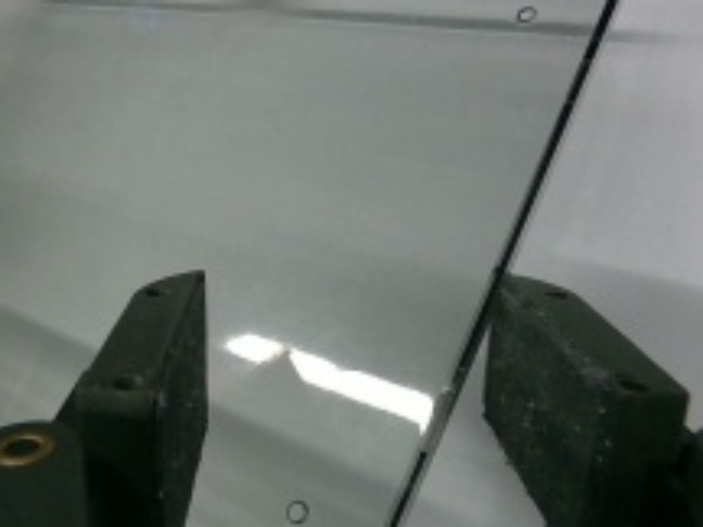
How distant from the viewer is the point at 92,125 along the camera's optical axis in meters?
0.195

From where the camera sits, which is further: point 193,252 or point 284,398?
point 193,252

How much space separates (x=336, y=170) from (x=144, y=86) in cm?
6.9

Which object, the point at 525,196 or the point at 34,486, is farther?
the point at 525,196

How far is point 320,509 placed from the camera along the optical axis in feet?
0.438

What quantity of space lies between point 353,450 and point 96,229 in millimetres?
94

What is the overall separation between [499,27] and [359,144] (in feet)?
0.121

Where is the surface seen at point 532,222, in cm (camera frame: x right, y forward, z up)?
(3.3, 13.4, 0.7)

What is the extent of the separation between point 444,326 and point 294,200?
0.046m

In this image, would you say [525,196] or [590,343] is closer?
[590,343]

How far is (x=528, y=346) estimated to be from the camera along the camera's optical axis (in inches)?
3.26

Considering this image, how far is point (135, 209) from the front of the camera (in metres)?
0.178

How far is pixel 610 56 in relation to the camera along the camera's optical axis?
0.138 m

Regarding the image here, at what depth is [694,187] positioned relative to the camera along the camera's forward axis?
125 millimetres

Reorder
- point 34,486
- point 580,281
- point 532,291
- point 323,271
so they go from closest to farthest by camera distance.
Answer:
point 34,486, point 532,291, point 580,281, point 323,271

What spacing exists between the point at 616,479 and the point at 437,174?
0.282 ft

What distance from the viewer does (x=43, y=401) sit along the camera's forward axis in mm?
170

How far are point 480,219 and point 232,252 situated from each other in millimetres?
57

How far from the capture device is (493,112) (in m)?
0.144

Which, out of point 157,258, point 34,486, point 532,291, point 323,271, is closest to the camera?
point 34,486

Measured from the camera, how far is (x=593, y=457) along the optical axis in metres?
0.069

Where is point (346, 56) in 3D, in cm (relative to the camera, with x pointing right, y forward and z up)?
(-0.2, 16.4, 4.7)

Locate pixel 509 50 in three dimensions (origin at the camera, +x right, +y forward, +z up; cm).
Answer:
(3.1, 14.7, 4.3)
